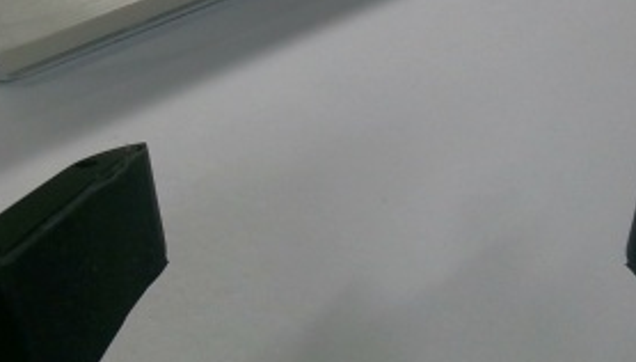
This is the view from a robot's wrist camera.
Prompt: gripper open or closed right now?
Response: Open

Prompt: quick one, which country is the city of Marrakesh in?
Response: Morocco

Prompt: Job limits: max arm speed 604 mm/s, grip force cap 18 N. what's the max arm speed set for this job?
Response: 604 mm/s

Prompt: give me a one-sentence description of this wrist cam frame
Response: A close, slightly blurry view of a plain pale grey surface, with dark gripper fingers at the left and right edges and part of a light-coloured object in the top left corner.

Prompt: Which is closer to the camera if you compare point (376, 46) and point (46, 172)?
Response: point (46, 172)

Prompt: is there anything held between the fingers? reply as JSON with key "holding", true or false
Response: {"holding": false}

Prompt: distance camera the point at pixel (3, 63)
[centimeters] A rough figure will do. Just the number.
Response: 20

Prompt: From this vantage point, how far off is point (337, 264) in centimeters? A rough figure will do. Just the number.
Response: 15

